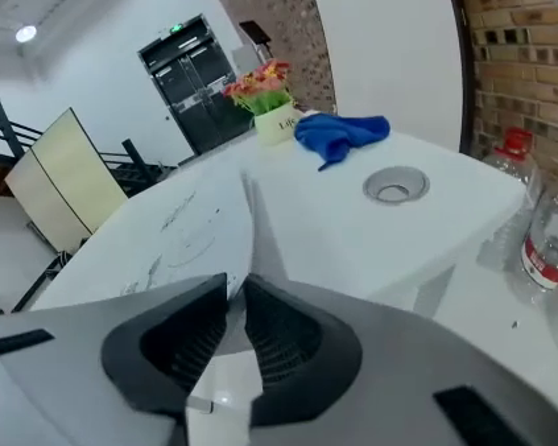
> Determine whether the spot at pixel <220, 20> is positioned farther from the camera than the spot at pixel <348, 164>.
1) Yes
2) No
1
